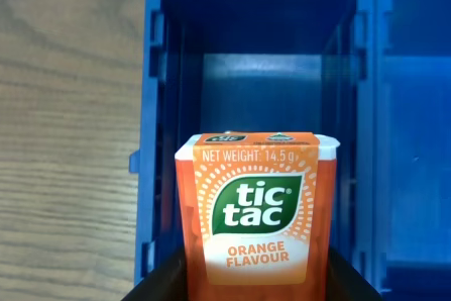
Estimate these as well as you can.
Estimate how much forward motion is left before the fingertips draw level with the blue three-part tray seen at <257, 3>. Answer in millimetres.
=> 96
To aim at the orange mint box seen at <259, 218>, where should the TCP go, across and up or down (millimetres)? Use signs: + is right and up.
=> (+3, +27)
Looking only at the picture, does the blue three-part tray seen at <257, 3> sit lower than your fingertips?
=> no
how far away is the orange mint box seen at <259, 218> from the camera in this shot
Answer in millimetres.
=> 74
